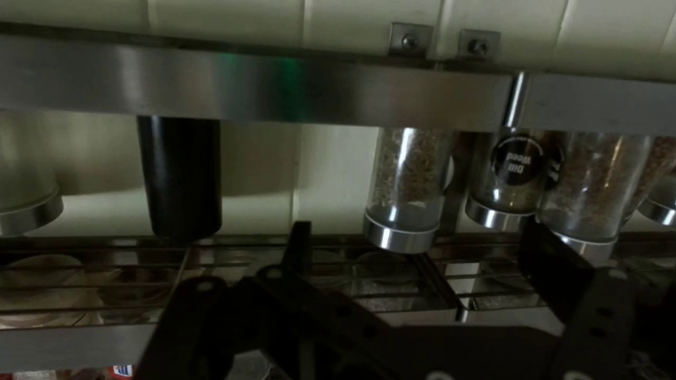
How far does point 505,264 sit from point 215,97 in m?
0.23

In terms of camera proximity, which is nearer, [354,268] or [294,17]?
[294,17]

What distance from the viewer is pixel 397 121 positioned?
0.16m

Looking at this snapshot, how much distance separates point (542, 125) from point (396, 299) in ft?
0.39

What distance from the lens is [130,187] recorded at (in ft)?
0.79

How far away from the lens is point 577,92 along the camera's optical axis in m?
0.17

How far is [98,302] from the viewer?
0.680 feet

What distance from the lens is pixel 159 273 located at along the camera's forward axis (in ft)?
0.77

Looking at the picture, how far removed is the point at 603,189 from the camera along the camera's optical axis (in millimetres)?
207

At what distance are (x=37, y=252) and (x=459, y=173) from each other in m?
0.28

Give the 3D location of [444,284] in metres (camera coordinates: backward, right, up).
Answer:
(-0.235, 0.062, -0.056)

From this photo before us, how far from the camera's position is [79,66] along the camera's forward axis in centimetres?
13.6

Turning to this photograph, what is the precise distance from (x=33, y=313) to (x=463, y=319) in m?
0.22

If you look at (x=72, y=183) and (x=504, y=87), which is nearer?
(x=504, y=87)

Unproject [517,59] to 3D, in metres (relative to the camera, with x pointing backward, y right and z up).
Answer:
(-0.251, 0.114, 0.086)

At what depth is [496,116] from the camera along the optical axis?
6.76 inches

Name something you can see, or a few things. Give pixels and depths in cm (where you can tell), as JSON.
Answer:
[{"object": "glass jar", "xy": [409, 174]}, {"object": "lowest metal shelf", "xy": [338, 95], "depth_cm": 15.5}, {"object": "steel lip", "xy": [296, 89], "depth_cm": 15.1}, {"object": "black container", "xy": [182, 179], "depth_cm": 19.3}, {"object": "Dill Weed jar", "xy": [513, 169], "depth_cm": 23.1}]

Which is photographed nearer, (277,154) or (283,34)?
(283,34)
